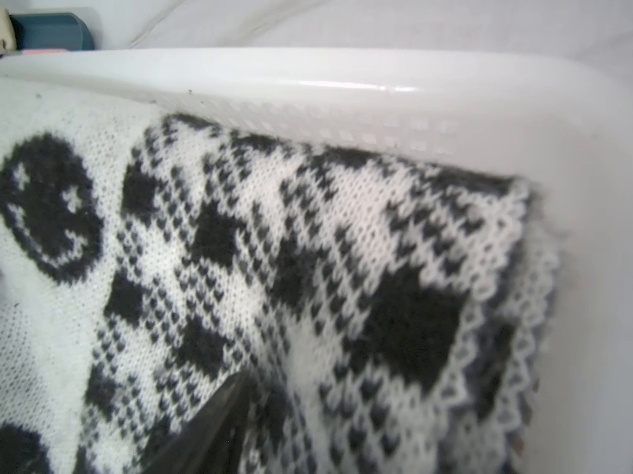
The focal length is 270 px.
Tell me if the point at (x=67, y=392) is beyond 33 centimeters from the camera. No.
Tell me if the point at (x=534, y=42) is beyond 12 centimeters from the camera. Yes.
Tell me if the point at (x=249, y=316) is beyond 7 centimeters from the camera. Yes.
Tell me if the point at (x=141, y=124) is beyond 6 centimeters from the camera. Yes.
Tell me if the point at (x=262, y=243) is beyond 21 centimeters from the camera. No.
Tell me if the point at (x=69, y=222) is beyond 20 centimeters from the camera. No.
